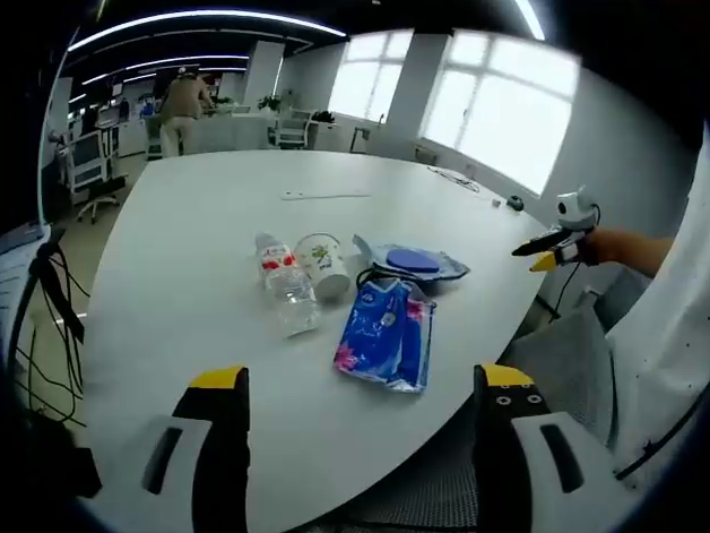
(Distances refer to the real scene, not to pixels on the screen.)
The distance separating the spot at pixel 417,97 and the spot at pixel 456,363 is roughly 334 centimetres.
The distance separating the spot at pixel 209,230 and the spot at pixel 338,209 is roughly 32 centimetres.
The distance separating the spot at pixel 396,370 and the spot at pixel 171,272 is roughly 35 centimetres.
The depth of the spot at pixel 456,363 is 29 centimetres.
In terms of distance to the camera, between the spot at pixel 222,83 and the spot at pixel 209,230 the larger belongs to the spot at pixel 222,83.
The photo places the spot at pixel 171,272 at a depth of 29 centimetres.
